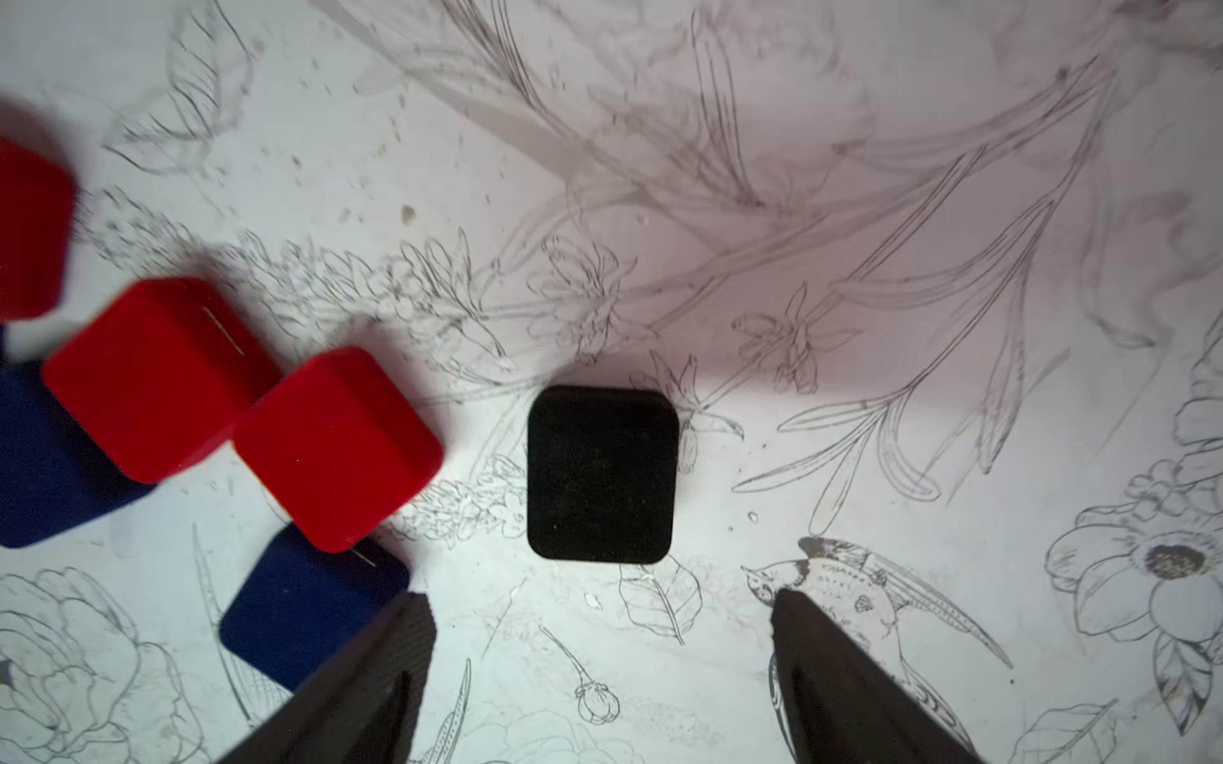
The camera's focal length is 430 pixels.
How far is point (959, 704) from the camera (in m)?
0.194
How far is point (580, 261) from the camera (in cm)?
16.1
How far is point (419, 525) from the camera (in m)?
0.184
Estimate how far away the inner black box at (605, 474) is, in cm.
15.1
